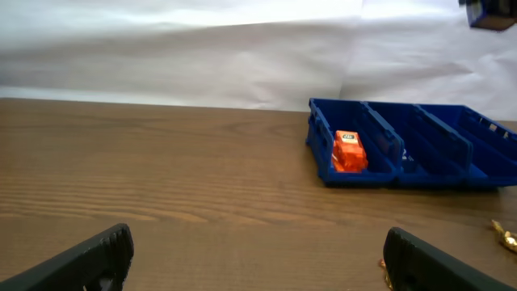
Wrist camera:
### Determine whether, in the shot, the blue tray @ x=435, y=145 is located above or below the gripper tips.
Above.

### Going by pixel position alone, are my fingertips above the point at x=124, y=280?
Yes.

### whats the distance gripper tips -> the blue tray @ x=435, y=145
0.443 meters.

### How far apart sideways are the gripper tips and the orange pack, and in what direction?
Right by 0.127 meters.

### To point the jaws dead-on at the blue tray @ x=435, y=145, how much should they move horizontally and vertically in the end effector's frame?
Right by 0.276 meters, down by 0.115 meters.

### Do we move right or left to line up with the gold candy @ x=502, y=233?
Right.

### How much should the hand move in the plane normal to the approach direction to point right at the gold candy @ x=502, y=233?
Right by 0.296 meters, down by 0.165 meters.

